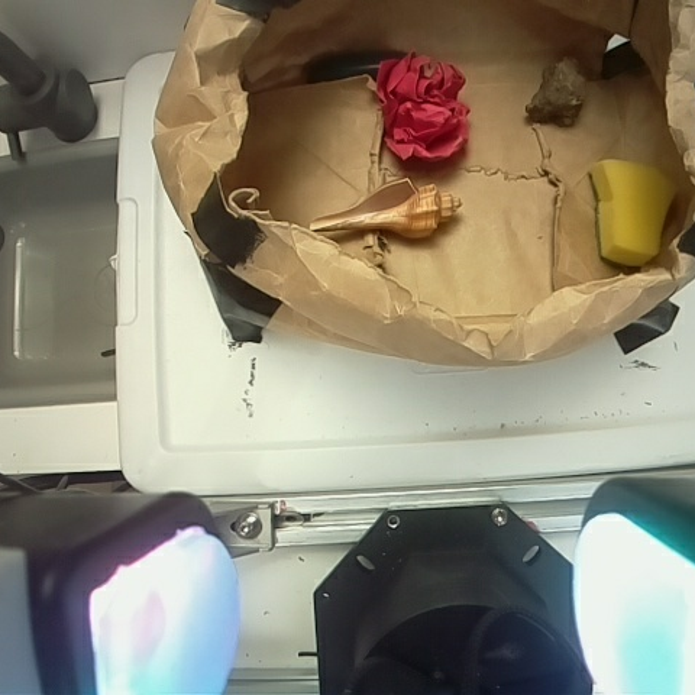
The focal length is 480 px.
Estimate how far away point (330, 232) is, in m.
0.280
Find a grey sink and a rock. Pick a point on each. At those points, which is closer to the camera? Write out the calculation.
Grey sink: pixel (23, 288), depth ≈ 34.8 cm
Rock: pixel (558, 91), depth ≈ 27.2 cm
Compare the depths: 27.2 < 34.8
Closer to the camera: rock
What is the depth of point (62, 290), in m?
0.346
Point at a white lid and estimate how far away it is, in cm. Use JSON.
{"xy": [451, 420], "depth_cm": 27.8}
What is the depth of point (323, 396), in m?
0.282
